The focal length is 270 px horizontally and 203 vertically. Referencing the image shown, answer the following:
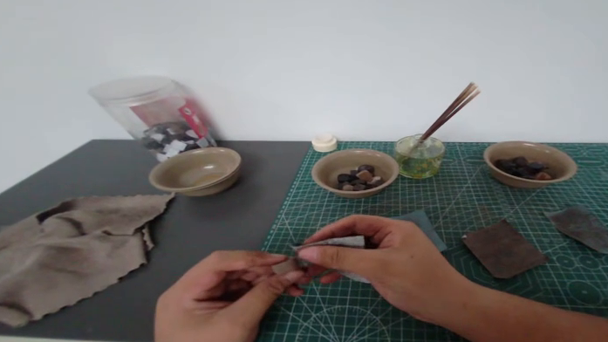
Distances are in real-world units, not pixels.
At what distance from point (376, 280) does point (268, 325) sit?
13.2cm

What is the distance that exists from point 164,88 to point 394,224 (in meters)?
0.41

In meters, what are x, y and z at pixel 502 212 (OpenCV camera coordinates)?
(0.243, 0.068, 0.284)

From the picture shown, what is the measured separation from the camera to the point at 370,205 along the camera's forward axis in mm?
345

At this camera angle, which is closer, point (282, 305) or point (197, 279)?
point (197, 279)

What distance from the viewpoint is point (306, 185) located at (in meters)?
0.41

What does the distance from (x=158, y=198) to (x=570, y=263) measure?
0.52 metres

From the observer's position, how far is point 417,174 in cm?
35.9

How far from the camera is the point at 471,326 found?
5.93 inches

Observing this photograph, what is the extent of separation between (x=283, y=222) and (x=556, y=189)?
0.37 meters

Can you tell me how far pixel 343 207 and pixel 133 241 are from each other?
24.6 centimetres

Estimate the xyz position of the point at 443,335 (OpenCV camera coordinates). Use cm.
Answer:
(11.5, 18.6, 19.6)

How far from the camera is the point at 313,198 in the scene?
38.0 cm

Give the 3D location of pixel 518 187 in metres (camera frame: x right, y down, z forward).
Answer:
(0.287, 0.029, 0.309)

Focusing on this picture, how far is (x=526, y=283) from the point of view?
20.6 cm

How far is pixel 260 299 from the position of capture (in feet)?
0.66

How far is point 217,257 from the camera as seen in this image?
0.676 ft

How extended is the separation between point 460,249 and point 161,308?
26.3 centimetres

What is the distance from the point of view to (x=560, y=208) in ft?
0.87

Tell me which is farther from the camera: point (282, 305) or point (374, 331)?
point (282, 305)
